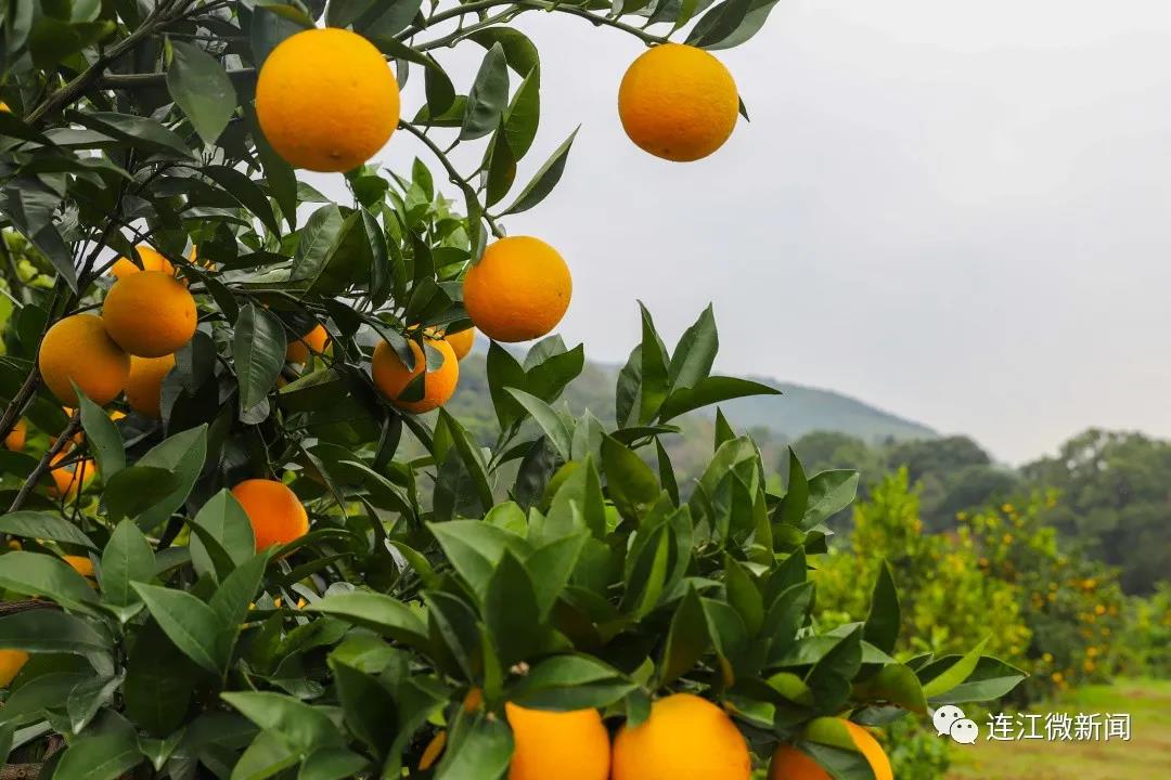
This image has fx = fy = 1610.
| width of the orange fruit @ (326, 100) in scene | 7.7 centimeters |
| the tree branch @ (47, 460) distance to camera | 119.9 centimeters |
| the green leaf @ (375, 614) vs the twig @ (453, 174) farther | the twig |
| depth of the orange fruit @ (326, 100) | 86.7 centimeters |
